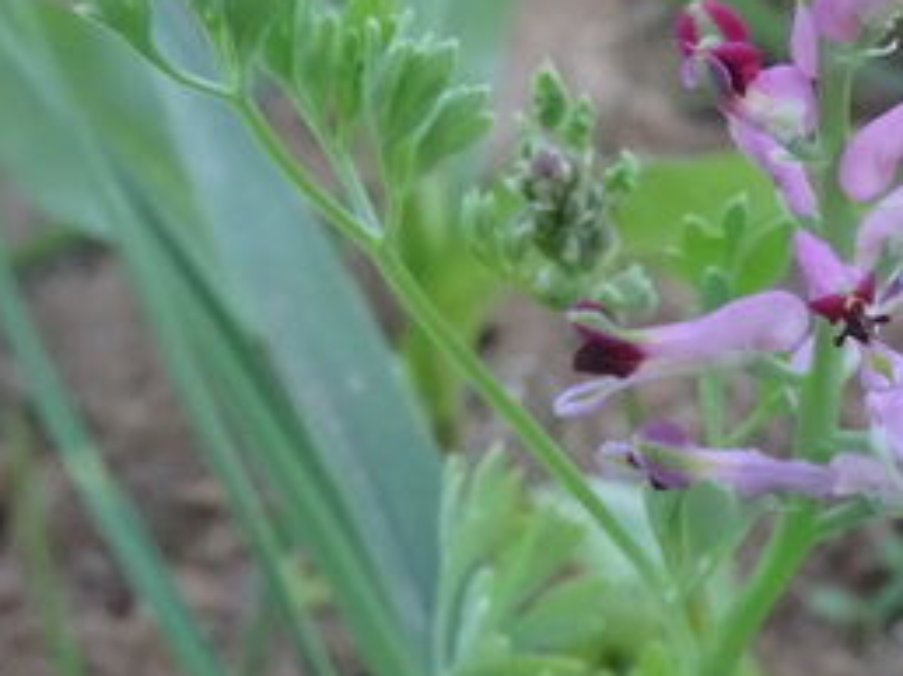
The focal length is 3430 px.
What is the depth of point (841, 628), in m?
0.245
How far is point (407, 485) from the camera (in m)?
0.183
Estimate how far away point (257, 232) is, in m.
0.191
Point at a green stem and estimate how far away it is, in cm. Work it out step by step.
Location: (456, 348)
Edge pixels: (236, 96), (656, 586)
Span in pixels = sqrt((656 - 236)^2 + (586 - 96)^2) = 645 px
Actual span: about 2.5 cm
Distance from the camera = focal length * actual span / span in pixels = 3430 * 2.5 / 645 = 13.3 cm
